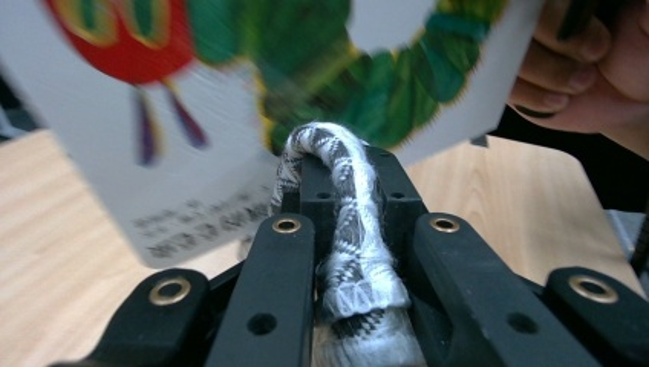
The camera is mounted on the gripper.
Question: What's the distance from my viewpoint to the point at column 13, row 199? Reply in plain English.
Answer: I'd say 0.284 m.

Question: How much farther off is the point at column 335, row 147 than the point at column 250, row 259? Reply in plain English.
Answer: By about 0.033 m.

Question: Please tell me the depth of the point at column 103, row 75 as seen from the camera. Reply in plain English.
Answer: 0.083 m.

